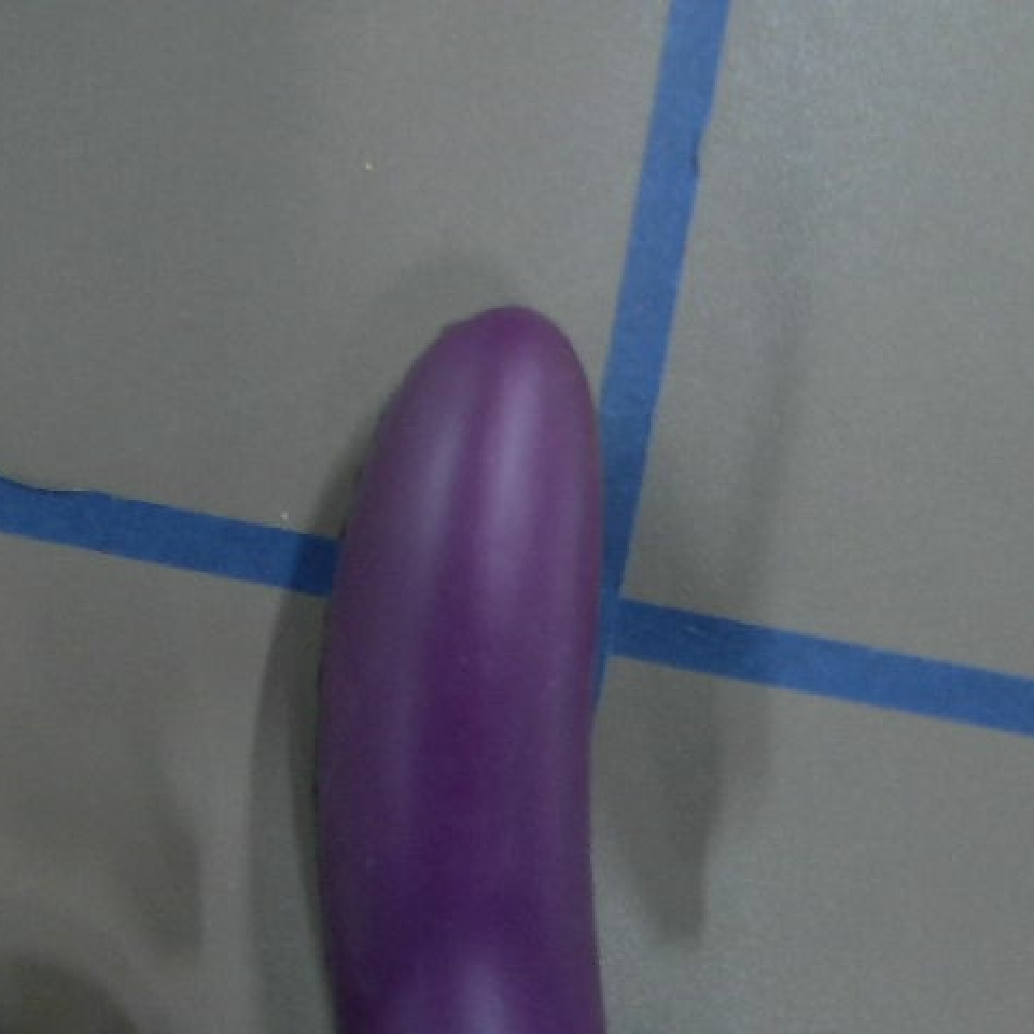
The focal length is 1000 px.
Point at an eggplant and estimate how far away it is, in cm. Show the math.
Pixel: (457, 673)
Edges: (322, 671), (593, 671)
Size in the image = 593 - 322 = 271 px
Physical size ≈ 4.0 cm
Distance = focal length × physical size / size in the image = 1000 × 4.0 / 271 = 14.8 cm
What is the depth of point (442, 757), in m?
0.14
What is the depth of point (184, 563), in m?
0.17
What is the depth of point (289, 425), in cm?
16.9
